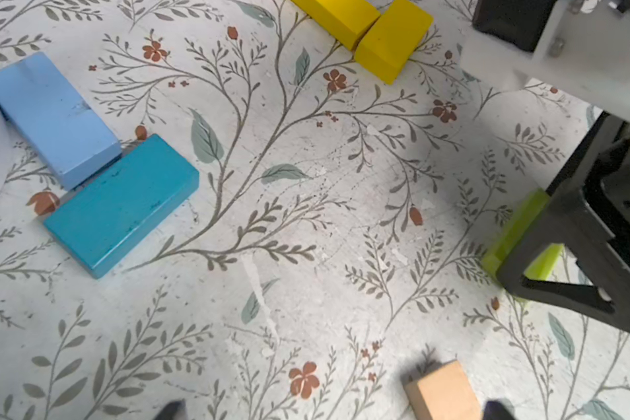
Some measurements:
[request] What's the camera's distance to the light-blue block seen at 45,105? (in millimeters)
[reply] About 203 millimeters.
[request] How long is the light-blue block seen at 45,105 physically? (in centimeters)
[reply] About 6.3 centimeters.
